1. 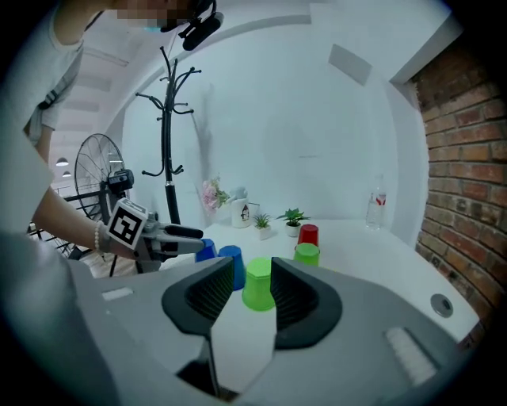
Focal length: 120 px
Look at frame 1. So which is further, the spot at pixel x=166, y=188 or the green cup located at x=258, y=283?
The spot at pixel x=166, y=188.
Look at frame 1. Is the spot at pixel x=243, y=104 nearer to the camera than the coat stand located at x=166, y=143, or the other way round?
The coat stand located at x=166, y=143.
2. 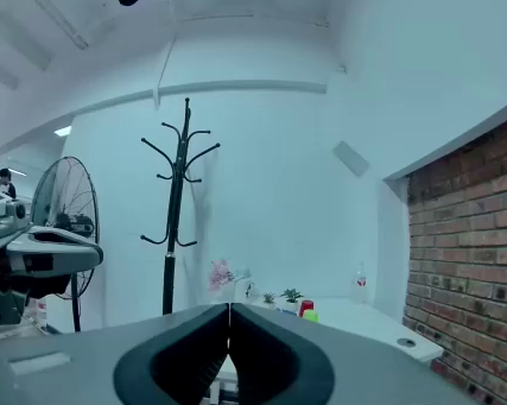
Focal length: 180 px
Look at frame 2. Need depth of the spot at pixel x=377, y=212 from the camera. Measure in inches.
33.0in.
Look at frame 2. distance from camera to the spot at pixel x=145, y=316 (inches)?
34.5in.
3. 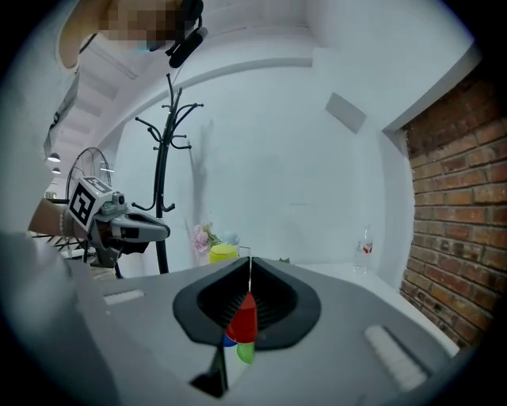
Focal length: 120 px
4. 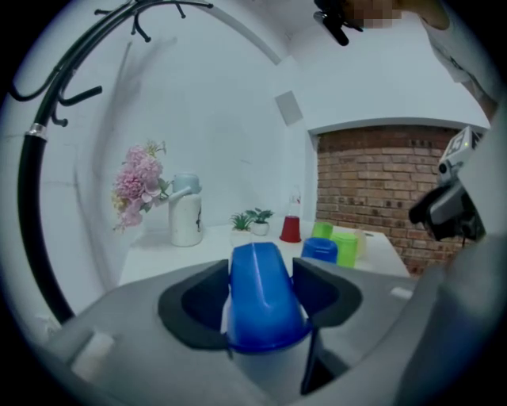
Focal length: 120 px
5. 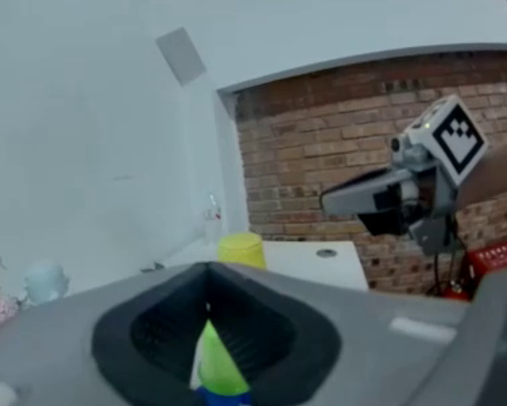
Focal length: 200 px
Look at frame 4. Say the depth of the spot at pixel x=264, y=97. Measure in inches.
25.0in.
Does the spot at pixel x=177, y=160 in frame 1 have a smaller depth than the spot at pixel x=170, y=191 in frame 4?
No.
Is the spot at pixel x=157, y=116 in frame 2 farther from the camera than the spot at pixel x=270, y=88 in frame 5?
Yes.
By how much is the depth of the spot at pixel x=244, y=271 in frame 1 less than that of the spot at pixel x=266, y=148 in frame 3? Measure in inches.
15.1in.
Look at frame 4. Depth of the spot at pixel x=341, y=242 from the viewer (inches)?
6.8in.
